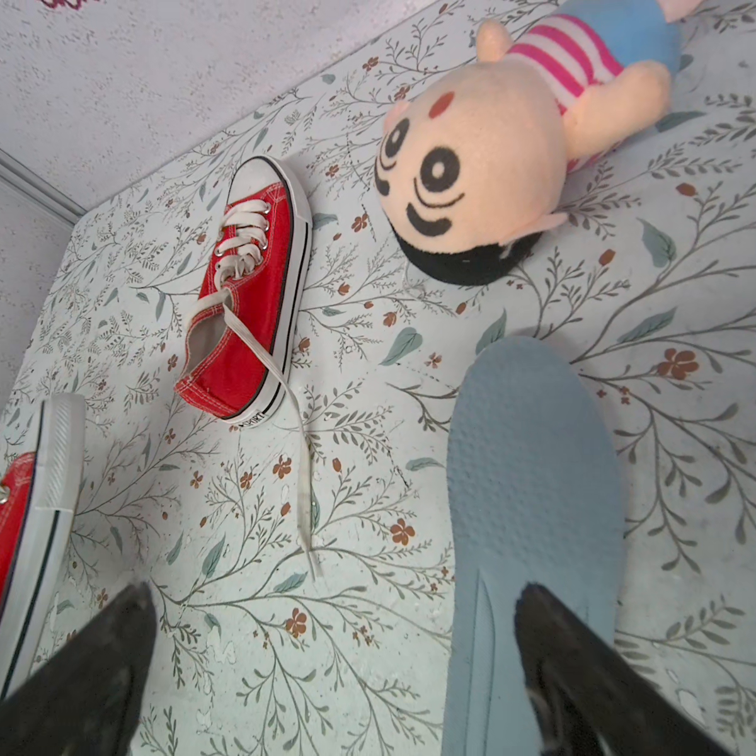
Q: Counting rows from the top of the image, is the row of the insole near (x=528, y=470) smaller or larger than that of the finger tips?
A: The row number is smaller for the insole near (x=528, y=470).
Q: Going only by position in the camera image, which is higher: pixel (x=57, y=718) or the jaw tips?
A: The jaw tips are higher in the camera image.
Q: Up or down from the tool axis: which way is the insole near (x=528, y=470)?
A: It's down in the gripper's frame.
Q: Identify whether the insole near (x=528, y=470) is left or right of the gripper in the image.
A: Right, judging by the image.
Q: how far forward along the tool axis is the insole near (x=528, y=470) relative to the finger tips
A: About 11.2 centimetres.
